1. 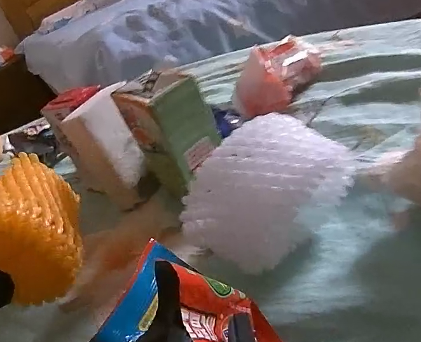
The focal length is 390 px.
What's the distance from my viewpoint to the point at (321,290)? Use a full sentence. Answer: From the lens, the point at (321,290) is about 0.159 m away.
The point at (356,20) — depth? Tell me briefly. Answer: The point at (356,20) sits 0.705 m from the camera.
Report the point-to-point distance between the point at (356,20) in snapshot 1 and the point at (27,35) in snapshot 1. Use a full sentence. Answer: The real-world distance between the point at (356,20) in snapshot 1 and the point at (27,35) in snapshot 1 is approximately 2.032 m.
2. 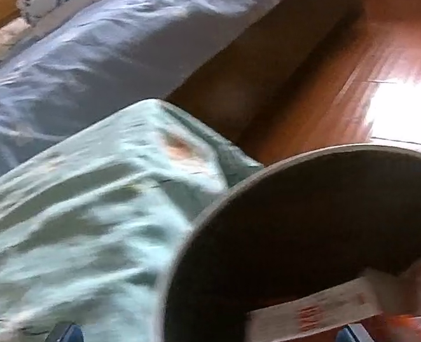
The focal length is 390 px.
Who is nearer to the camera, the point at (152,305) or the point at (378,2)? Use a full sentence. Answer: Depth-wise, of the point at (152,305) and the point at (378,2), the nearer is the point at (152,305).
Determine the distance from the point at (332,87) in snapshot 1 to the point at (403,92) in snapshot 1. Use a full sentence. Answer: The distance from the point at (332,87) in snapshot 1 to the point at (403,92) in snapshot 1 is 0.059 m.
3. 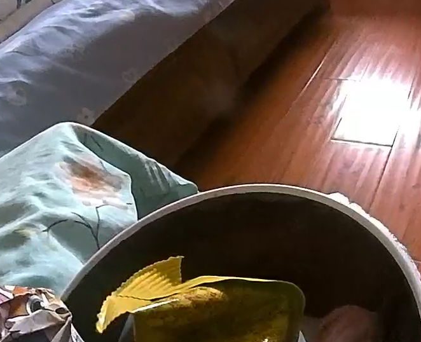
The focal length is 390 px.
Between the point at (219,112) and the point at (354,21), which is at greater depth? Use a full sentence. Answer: Between the point at (219,112) and the point at (354,21), the object deeper in the scene is the point at (354,21).
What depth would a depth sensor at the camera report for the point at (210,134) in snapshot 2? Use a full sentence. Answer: The distance between the lens and the point at (210,134) in snapshot 2 is 0.446 m.
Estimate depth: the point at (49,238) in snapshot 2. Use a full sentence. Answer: The camera is separated from the point at (49,238) in snapshot 2 by 0.273 m.
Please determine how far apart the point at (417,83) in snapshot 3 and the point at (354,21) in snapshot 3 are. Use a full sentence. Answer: A string stretched from the point at (417,83) in snapshot 3 to the point at (354,21) in snapshot 3 would measure 0.499 m.
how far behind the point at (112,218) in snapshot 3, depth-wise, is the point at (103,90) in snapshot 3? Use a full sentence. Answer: The difference in camera distance, the point at (103,90) in snapshot 3 minus the point at (112,218) in snapshot 3, is 0.448 m.
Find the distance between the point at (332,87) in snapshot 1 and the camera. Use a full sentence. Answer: The point at (332,87) in snapshot 1 is at a depth of 0.296 m.
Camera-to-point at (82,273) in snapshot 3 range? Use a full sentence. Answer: The range from the camera to the point at (82,273) in snapshot 3 is 0.211 m.
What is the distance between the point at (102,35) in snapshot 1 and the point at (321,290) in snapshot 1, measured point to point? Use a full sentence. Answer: The distance from the point at (102,35) in snapshot 1 to the point at (321,290) in snapshot 1 is 0.593 m.
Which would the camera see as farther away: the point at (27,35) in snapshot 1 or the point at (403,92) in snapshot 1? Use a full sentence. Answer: For the point at (27,35) in snapshot 1 versus the point at (403,92) in snapshot 1, the deeper object is the point at (27,35) in snapshot 1.
